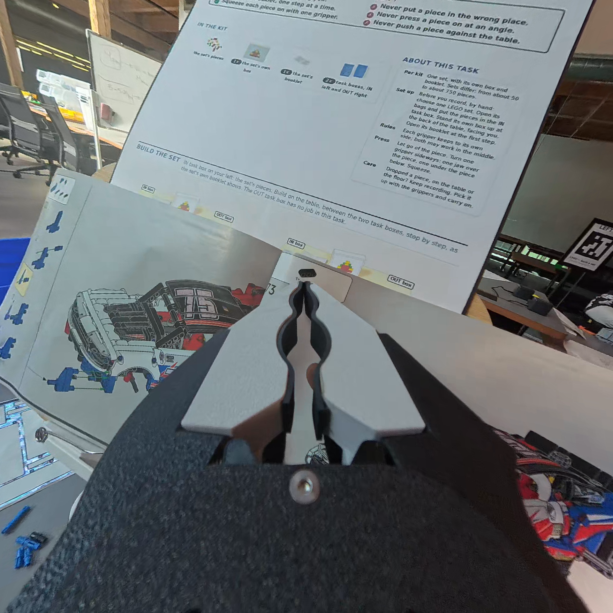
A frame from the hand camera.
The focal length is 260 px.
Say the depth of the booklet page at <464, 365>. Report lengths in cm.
approximately 14.9 cm
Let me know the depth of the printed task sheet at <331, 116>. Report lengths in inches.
approximately 7.1 in
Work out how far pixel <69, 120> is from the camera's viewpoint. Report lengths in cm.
approximately 374.0 cm
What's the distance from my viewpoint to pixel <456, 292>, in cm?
approximately 15.1 cm
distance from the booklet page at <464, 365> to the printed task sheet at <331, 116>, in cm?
approximately 18.5 cm
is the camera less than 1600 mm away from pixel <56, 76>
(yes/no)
no
